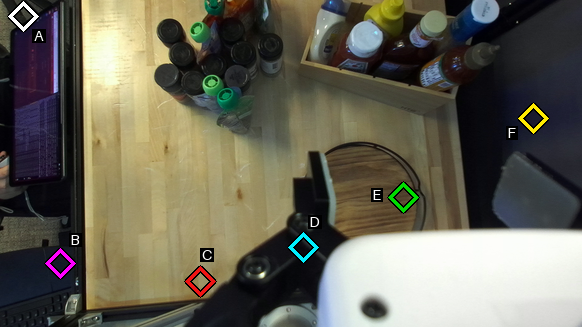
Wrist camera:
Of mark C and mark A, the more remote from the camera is mark A.
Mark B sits 803 mm from the camera.
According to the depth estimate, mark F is 669 mm from the camera.
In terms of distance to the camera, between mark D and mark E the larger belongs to mark E.
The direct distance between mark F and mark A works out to 1150 mm.
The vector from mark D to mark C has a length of 588 mm.
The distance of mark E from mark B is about 837 mm.
